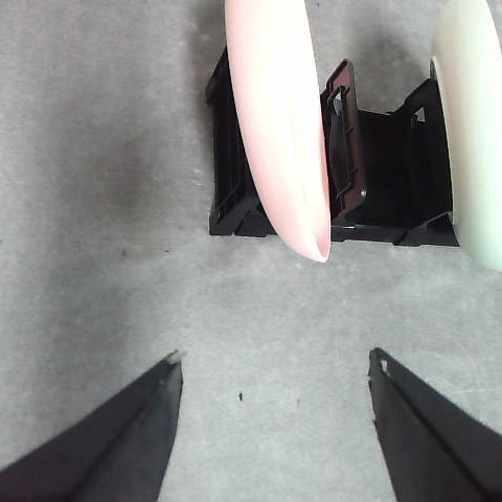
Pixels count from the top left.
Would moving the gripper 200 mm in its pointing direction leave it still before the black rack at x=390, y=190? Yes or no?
Yes
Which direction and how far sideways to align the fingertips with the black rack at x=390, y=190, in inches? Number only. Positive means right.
3.9
